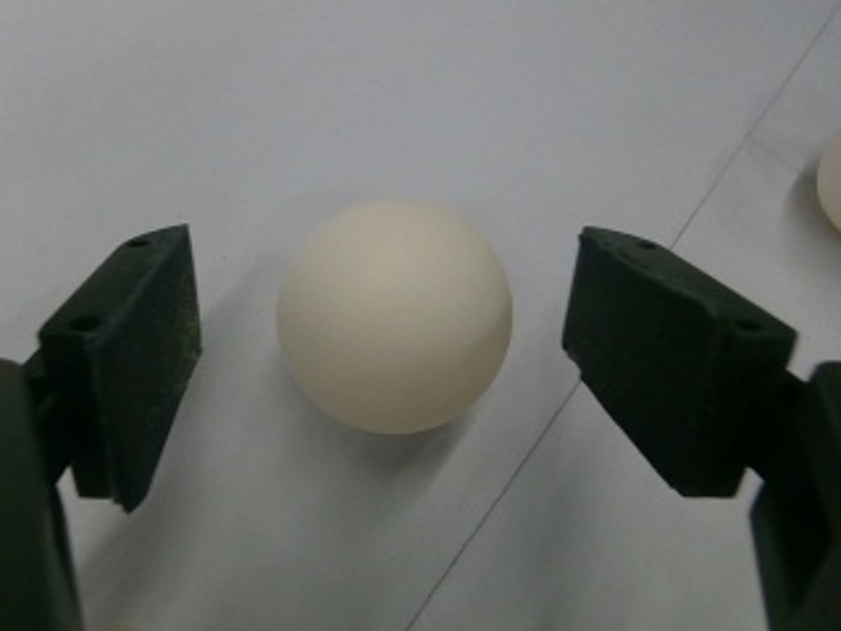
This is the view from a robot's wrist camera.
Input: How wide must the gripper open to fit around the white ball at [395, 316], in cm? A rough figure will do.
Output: Maybe 4 cm.
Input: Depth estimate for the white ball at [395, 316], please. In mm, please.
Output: Depth: 82 mm.
